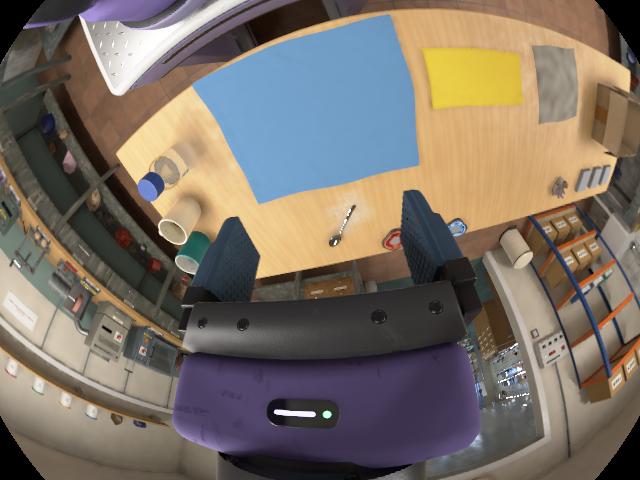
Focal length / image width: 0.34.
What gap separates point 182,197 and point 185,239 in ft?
0.346

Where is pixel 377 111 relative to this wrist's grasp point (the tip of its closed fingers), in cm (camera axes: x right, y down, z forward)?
(10.1, -22.1, 20.6)

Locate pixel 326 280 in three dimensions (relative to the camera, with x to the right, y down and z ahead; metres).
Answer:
(0.055, 0.346, 1.856)

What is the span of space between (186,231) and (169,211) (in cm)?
6.6

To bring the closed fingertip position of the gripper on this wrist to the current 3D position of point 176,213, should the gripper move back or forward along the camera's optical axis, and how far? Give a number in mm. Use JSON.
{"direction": "forward", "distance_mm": 287}

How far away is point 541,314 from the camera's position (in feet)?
4.069

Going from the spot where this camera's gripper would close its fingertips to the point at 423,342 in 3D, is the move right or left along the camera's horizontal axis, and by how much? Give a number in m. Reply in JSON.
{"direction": "right", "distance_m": 0.027}

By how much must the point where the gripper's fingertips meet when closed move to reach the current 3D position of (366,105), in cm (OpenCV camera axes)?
(8.0, -22.8, 19.9)

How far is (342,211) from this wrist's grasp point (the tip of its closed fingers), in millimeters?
383

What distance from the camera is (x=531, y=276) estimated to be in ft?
4.983

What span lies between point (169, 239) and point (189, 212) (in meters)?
0.087

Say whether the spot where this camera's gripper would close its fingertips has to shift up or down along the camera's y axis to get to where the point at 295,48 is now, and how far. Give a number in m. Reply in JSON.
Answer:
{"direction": "up", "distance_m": 0.300}

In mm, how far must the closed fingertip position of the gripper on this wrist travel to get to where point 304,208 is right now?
378

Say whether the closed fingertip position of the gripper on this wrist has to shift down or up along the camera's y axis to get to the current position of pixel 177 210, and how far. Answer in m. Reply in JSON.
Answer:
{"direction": "up", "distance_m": 0.059}

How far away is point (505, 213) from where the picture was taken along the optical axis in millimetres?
488

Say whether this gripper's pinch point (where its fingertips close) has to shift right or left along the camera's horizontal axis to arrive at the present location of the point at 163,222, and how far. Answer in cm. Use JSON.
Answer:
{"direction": "left", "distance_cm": 37.2}

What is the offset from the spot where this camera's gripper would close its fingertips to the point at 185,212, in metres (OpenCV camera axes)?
(-0.310, -0.055, 0.306)

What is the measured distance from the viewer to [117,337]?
3.374 ft

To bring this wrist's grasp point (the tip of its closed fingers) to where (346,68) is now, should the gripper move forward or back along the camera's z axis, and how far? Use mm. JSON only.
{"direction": "forward", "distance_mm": 153}

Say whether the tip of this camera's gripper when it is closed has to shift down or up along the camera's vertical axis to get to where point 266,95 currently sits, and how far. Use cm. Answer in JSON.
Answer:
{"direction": "up", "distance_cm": 24.3}
